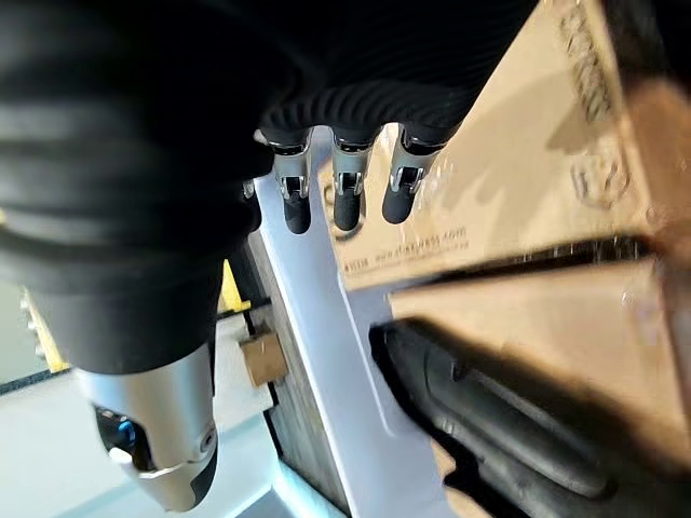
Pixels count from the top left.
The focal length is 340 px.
**Question:** From the camera, how far is pixel x=647, y=38, in cm?
**Answer:** 18.5 cm

**Question:** Find the difference in distance from the camera, pixel x=400, y=325 versus pixel x=498, y=219. In cm, please.
**Answer:** 16.9 cm

**Question:** Looking at this photo, is pixel x=449, y=203 farther from the camera than pixel x=563, y=54? True or false?
**Answer:** true

**Question:** Say which is more distant from the camera: pixel x=550, y=55 or pixel x=545, y=396.
**Answer:** pixel x=545, y=396

**Question:** What's the spatial distance between pixel x=647, y=38 and pixel x=550, y=55, in cm?
**Answer:** 5.7 cm

